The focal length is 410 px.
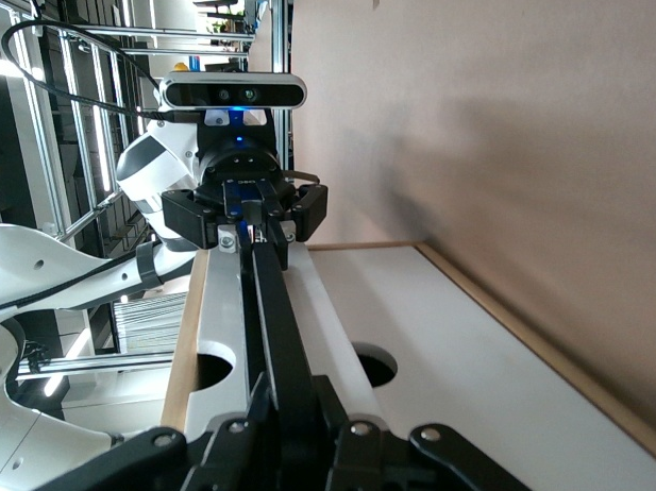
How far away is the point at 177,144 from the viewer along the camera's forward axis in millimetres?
409

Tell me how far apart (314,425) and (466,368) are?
0.114m

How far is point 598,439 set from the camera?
167 mm

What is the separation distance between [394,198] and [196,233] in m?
0.223

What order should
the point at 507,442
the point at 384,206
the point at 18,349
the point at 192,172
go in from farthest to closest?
the point at 18,349 → the point at 384,206 → the point at 192,172 → the point at 507,442

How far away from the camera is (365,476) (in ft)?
0.300

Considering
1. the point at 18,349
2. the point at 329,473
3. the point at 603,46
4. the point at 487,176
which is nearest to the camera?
the point at 329,473

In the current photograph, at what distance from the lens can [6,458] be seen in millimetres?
493

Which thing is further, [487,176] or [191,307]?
[487,176]

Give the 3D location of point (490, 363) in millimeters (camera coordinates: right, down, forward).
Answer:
(85, 62, 213)

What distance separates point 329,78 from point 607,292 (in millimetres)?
607

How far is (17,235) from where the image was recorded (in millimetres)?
484

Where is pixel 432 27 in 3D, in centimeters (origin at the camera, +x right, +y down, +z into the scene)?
(8.7, -18.3, 34.3)

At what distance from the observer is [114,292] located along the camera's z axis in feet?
1.763

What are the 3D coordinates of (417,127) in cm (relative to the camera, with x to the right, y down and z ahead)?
(8.3, -11.0, 38.1)

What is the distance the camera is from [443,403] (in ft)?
0.603

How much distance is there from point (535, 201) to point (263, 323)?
171 mm

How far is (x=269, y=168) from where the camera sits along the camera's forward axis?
36.6cm

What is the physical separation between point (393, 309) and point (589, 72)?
16.2cm

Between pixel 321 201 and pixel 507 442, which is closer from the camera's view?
pixel 507 442

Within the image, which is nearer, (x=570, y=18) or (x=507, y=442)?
(x=507, y=442)

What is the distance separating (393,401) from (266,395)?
0.231 ft

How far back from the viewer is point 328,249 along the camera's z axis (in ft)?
1.120
